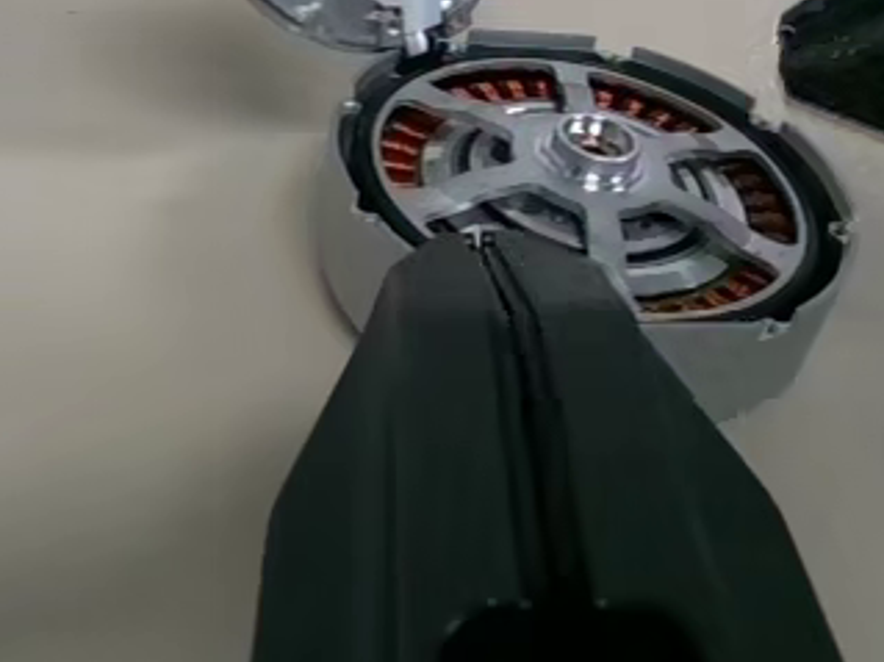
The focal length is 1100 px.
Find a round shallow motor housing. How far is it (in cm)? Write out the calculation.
Location: (633, 162)
Endpoints: (333, 142), (839, 277)
Apparent size = √((839 - 333)² + (277 - 142)²) = 524 px
Physical size ≈ 8.5 cm
Depth = focal length · physical size / apparent size = 1100 · 8.5 / 524 = 17.8 cm
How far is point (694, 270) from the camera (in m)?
0.175
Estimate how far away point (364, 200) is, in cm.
17.7
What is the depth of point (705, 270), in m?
0.175
